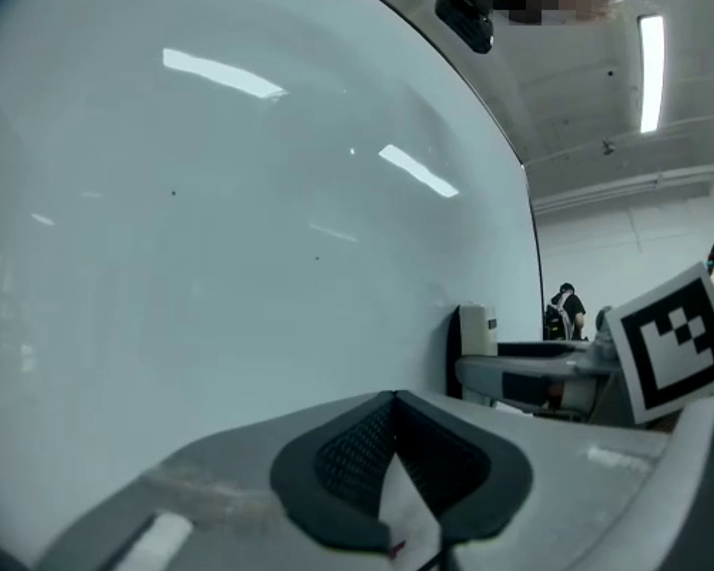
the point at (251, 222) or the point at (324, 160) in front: The point at (251, 222)
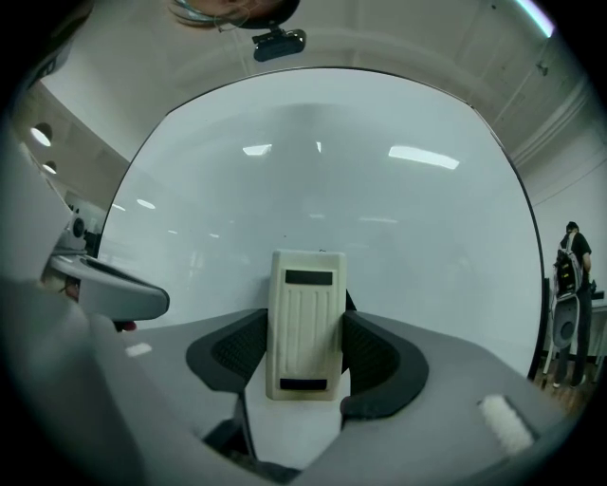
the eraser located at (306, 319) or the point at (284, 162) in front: The eraser located at (306, 319)
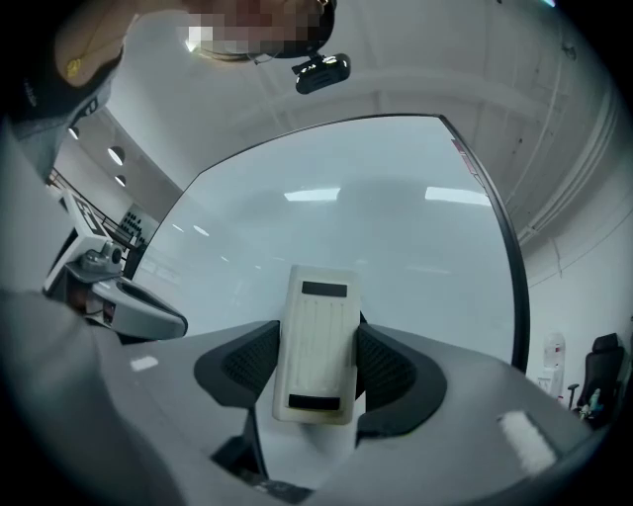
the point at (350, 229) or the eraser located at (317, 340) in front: The eraser located at (317, 340)
